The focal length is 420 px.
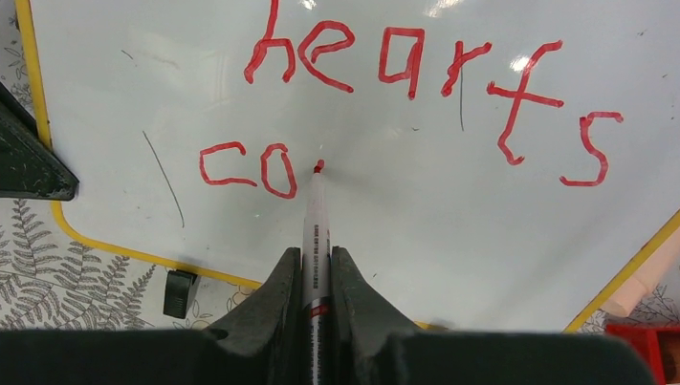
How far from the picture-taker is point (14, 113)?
183 millimetres

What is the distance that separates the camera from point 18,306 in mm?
231

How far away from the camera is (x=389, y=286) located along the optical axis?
229mm

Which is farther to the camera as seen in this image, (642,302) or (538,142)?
(642,302)

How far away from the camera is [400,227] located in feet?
0.68

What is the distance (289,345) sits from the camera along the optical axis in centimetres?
8.3

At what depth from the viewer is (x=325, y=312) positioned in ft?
0.36

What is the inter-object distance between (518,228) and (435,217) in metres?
0.04

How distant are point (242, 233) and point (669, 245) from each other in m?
0.27

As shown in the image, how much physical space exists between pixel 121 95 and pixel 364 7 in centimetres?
11.0

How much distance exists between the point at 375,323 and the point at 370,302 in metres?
0.01

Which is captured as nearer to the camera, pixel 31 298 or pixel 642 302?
pixel 31 298

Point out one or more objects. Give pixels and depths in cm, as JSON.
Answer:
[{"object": "whiteboard", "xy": [444, 222], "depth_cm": 20.3}, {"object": "red marker", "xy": [316, 222], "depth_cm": 15.5}]

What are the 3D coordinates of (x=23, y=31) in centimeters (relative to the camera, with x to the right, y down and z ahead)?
(-13.0, -6.6, 16.3)

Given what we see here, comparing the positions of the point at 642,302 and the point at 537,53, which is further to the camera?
the point at 642,302

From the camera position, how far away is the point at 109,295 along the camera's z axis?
241 mm

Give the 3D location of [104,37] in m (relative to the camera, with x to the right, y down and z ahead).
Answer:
(-0.095, -0.063, 0.163)

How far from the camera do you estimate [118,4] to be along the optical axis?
0.16 m
